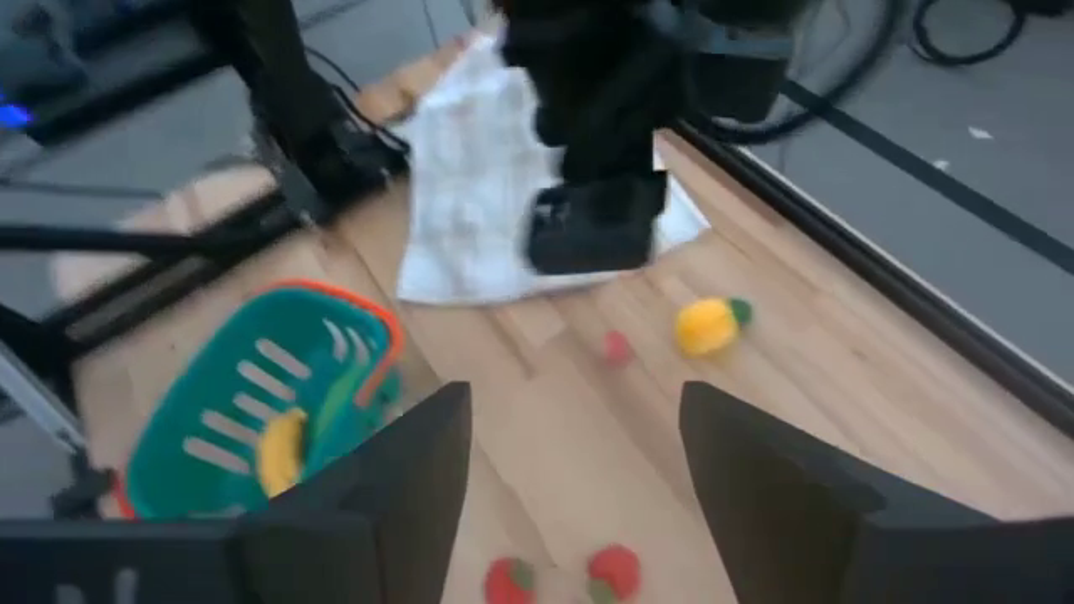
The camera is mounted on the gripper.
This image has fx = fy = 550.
<question>Suppose the image is a map with north at the bottom. Is the yellow fruit near [710, 324] north of the red strawberry near [509, 577]?</question>
<answer>no</answer>
<question>Between the claim that the red strawberry near [509, 577] is further left than the yellow fruit near [710, 324] and the claim that the yellow fruit near [710, 324] is further left than the red strawberry near [509, 577], which is mistaken, the first claim or the second claim?</question>
<answer>the second claim</answer>
<question>If something struck the banana near [281, 443] on its right as seen in the photo, would the banana near [281, 443] move toward the edge or the middle of the frame?</question>
<answer>the edge</answer>
<question>In pixel coordinates with the origin at the top-left and y increasing downward, which has the smaller y value: the yellow fruit near [710, 324] or the red strawberry near [509, 577]?</question>
<answer>the yellow fruit</answer>
